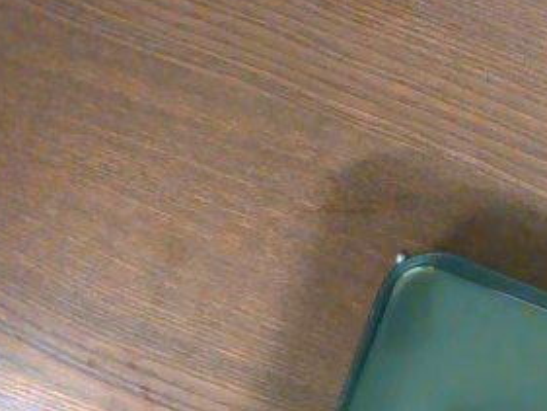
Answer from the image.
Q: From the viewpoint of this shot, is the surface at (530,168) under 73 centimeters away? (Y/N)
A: Y.
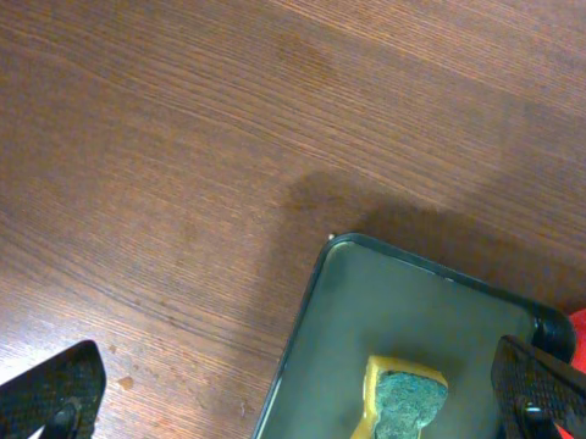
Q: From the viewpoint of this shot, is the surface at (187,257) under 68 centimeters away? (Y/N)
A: Y.
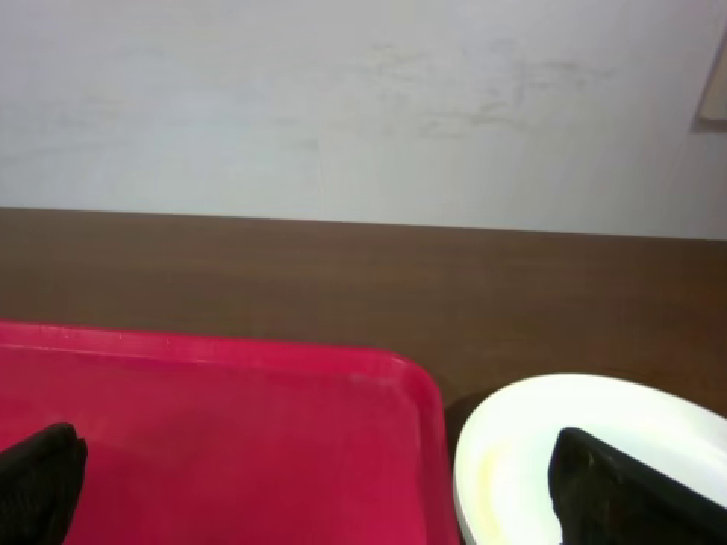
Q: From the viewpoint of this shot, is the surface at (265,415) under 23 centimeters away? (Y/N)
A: N.
